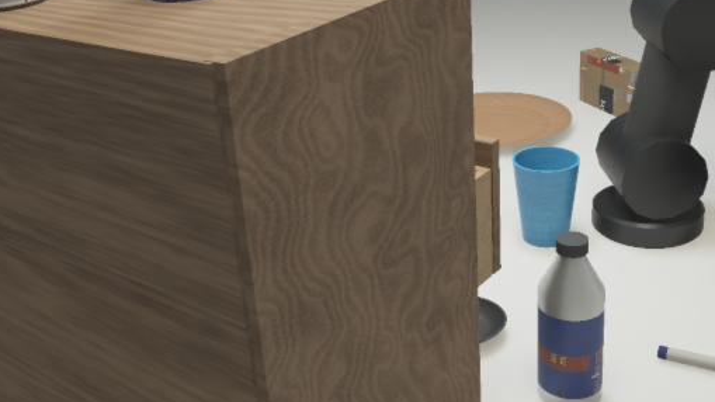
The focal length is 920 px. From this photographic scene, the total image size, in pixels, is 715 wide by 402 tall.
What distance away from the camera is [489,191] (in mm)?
820

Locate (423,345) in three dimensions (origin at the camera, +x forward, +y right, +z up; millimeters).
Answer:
(731, 51, -112)

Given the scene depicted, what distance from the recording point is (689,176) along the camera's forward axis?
1183mm

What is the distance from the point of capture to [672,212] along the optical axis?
120.4 cm

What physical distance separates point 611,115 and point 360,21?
1.155m

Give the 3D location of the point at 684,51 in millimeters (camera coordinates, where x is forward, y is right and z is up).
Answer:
(1113, 385, 177)

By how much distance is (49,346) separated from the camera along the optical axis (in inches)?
29.71

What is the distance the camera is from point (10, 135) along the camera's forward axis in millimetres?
664

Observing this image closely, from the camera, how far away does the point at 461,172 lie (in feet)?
2.366

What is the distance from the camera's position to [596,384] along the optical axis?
932 mm

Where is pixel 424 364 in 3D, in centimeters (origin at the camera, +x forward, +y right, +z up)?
(73.9, 5.2, -12.8)

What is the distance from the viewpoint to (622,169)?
118.4cm

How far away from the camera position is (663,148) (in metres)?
1.166
